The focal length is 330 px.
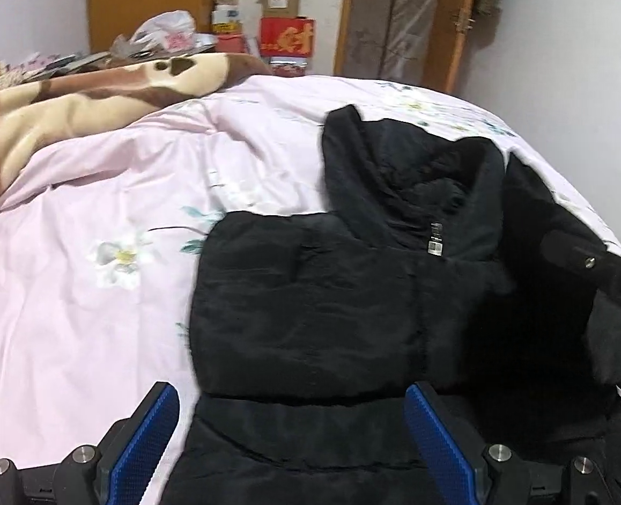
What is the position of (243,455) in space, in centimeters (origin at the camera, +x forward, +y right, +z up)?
(18.9, -4.4, -13.7)

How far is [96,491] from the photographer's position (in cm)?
4.9

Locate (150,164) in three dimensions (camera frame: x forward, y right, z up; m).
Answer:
(0.498, -0.266, 0.156)

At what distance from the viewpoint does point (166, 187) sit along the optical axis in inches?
18.12

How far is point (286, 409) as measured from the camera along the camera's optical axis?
218 millimetres

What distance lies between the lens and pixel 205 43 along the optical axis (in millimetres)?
1644

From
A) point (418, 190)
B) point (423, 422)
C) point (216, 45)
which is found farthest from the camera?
point (216, 45)

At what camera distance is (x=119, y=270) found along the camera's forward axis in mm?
328

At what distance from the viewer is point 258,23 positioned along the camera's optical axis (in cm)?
207.4

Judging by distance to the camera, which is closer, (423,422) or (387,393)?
(423,422)

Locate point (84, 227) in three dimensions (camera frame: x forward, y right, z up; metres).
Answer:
(0.378, -0.309, 0.044)

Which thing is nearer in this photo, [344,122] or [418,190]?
[344,122]

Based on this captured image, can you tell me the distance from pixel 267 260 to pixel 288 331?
0.067 meters

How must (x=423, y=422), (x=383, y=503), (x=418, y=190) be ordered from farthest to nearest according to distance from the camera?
(x=418, y=190)
(x=383, y=503)
(x=423, y=422)

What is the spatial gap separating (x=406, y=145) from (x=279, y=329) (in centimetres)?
42.2

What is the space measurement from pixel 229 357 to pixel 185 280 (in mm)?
123

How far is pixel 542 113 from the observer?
55.40 inches

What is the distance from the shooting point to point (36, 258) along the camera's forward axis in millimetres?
333

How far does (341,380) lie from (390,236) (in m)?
0.194

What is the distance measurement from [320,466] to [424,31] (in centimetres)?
329.9

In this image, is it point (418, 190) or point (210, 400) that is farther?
point (418, 190)

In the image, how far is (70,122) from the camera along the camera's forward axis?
1.712 ft

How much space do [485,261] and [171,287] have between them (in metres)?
0.346
